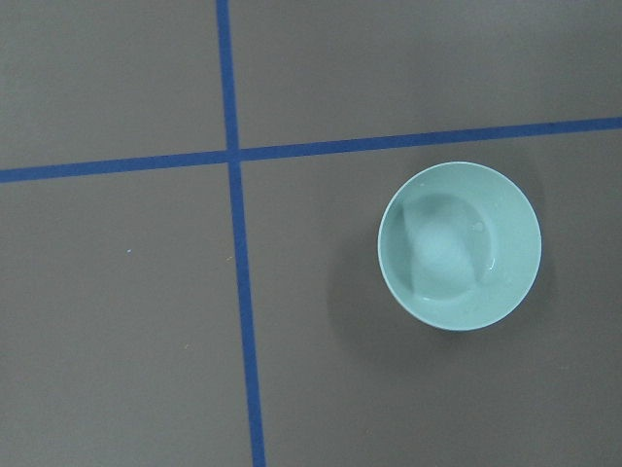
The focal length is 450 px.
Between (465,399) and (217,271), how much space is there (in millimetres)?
204

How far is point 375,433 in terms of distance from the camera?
32.8 centimetres

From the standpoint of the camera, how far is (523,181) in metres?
0.346

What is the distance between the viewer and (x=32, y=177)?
0.324m

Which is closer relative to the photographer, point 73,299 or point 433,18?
point 73,299

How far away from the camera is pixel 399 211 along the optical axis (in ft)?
1.103

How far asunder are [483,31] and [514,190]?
0.128 meters

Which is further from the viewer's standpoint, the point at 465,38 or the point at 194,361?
the point at 465,38

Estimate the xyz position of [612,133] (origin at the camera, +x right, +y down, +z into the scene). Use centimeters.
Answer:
(23.7, -8.0, 35.2)

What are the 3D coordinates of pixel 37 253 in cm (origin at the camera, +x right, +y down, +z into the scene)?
(-19.4, 1.3, 32.0)

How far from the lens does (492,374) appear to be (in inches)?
13.17

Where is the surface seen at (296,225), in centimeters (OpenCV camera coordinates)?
(-1.0, -0.8, 33.2)

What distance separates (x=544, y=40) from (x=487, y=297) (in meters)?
0.207

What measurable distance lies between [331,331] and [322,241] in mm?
66

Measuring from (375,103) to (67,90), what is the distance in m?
0.226

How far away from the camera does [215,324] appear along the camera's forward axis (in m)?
0.325

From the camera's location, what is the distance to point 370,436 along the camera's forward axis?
32.8 centimetres

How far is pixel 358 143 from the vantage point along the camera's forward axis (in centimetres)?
34.1

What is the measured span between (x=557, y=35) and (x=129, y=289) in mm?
379

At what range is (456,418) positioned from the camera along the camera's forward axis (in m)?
0.331

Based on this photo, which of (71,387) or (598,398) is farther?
(598,398)
